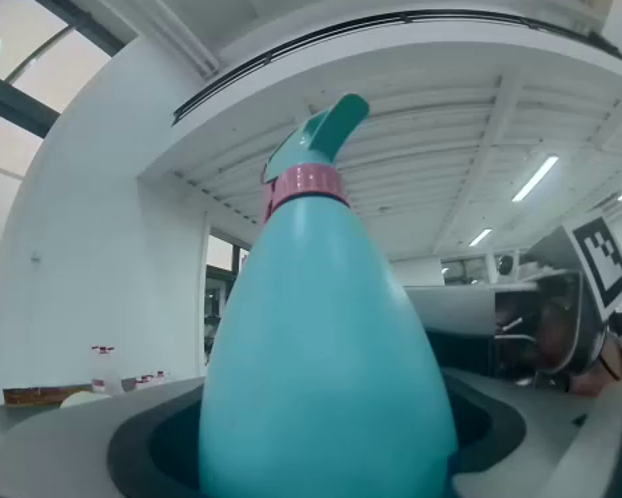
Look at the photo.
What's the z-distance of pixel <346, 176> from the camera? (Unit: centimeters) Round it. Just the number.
207
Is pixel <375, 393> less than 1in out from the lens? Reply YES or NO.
NO
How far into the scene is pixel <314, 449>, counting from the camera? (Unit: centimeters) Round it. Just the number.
4
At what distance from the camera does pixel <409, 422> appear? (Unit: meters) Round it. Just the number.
0.04
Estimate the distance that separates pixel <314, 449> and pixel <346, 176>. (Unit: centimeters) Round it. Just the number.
222
